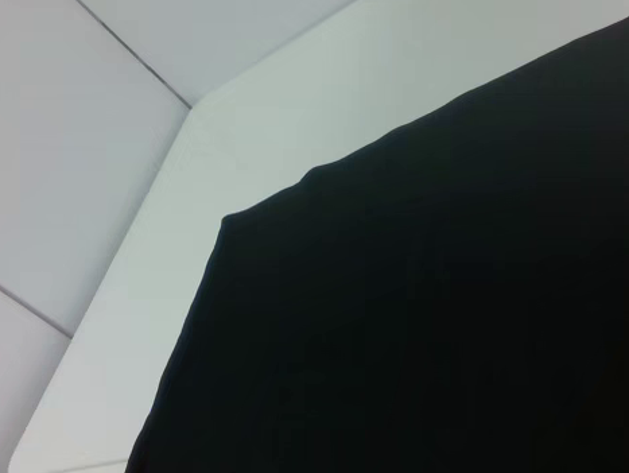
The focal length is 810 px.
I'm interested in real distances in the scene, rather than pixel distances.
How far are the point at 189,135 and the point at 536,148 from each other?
2.180 ft

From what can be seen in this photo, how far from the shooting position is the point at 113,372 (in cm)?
81.0

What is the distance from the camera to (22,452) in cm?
84.5

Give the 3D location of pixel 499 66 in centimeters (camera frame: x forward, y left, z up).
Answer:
(66.1, -14.8, 13.6)

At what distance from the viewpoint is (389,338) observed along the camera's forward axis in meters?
0.530

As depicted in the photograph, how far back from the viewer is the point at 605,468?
14.59 inches

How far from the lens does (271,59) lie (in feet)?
3.519

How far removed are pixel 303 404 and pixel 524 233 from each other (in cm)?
18.6

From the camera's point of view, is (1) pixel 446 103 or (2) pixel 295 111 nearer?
(1) pixel 446 103

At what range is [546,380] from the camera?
16.60 inches

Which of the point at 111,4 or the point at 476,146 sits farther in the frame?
the point at 111,4

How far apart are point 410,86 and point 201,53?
44.7 cm

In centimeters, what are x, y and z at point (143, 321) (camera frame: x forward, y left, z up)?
(83.8, 17.7, -8.8)

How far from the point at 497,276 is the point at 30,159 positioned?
0.676 metres

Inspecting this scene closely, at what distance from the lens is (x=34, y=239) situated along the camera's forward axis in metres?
0.963

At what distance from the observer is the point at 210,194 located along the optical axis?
92.7cm

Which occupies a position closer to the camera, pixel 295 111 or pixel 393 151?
pixel 393 151
